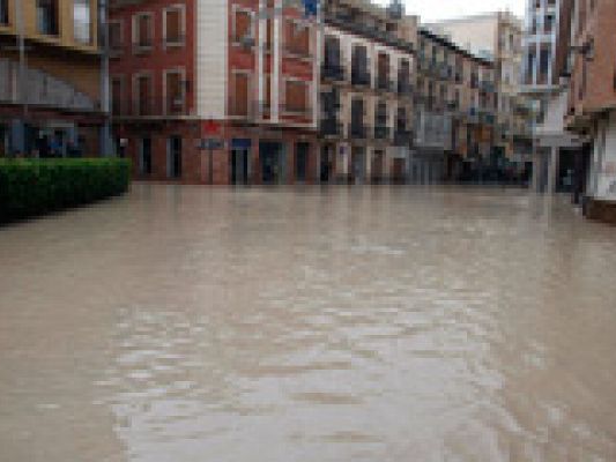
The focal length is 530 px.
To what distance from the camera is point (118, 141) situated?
109 ft

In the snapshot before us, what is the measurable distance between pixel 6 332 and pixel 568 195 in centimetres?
3738

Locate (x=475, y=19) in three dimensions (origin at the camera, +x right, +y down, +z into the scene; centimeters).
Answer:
(1908, -2416, 6058)

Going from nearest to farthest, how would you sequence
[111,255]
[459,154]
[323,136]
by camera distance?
[111,255] → [323,136] → [459,154]

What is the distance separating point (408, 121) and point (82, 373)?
44442 millimetres

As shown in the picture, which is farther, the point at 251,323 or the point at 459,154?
the point at 459,154

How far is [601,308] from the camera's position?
6592mm

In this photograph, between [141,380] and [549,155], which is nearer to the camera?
[141,380]

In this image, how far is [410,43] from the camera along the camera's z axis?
44085 mm

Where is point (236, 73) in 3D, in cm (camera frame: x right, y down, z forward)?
(-408, -897, 3000)

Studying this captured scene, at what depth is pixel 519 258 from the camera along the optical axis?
10131 millimetres

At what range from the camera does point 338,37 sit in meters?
37.4

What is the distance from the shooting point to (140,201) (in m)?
18.0

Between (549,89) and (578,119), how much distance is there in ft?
50.8

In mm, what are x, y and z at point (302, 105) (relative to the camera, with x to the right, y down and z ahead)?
(-381, -8085, 34092)

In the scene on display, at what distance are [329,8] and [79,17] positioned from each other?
20480mm

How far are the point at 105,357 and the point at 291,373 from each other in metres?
1.59

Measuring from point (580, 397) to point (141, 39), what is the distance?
106ft

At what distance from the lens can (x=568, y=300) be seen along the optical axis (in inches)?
273

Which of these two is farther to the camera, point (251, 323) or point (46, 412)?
point (251, 323)

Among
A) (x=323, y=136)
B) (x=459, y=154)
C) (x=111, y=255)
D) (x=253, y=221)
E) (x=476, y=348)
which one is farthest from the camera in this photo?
(x=459, y=154)

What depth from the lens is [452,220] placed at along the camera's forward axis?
54.2 feet

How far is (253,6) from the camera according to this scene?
1188 inches
